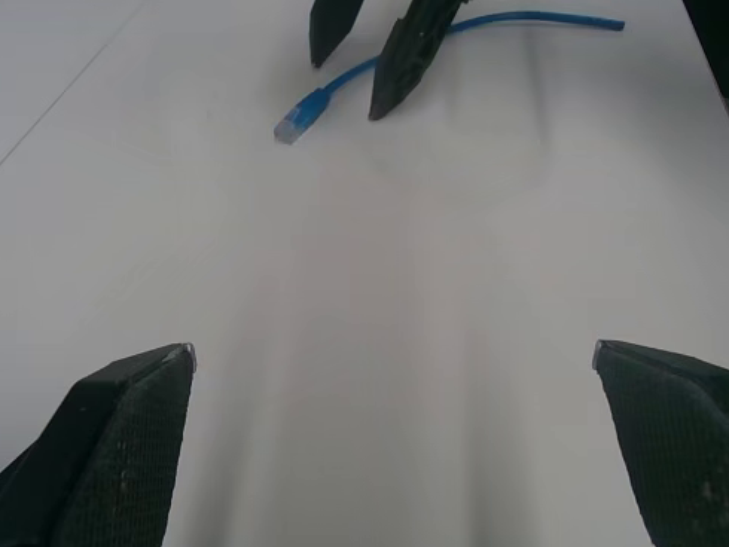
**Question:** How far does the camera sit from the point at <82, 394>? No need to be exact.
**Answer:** Close to 3in.

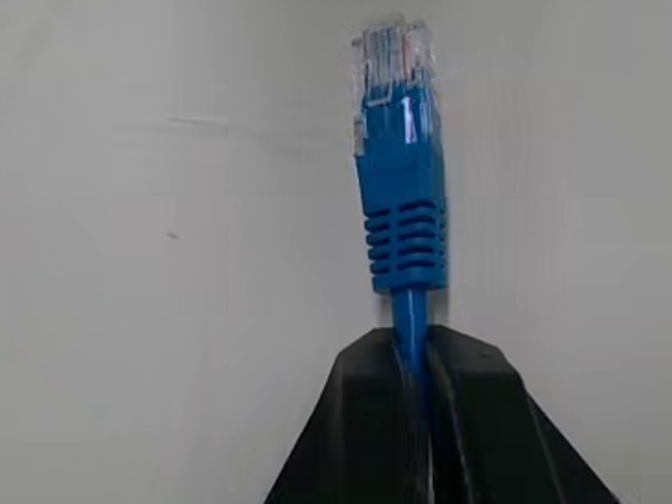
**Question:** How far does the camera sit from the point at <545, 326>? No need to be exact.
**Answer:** Close to 4in.

